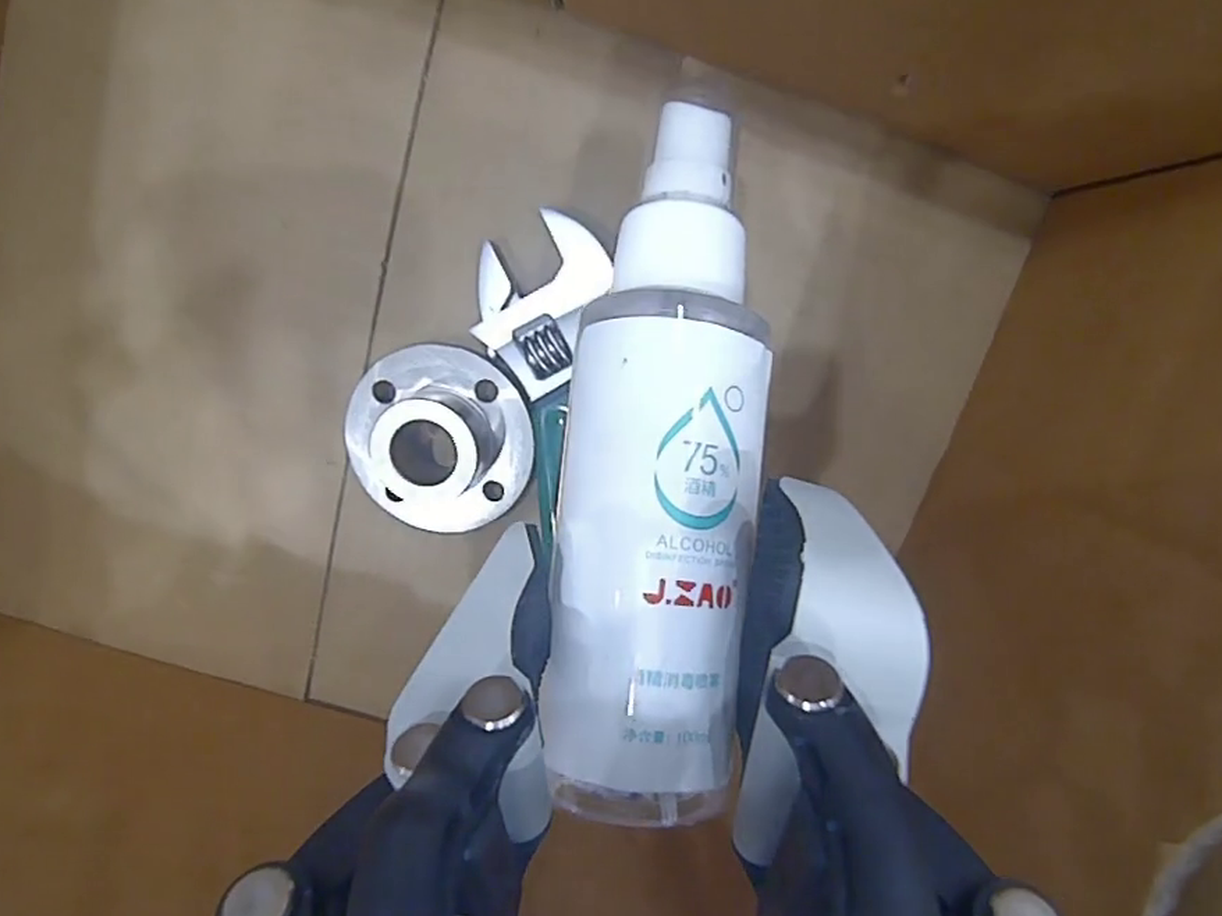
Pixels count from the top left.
To pick up the spray bottle, how wide is it across? Measure in meters. 0.035
Along its longest axis, how long is the spray bottle? Measure in meters. 0.129
what is distance of the spray bottle to the camera
Measure in meters. 0.111
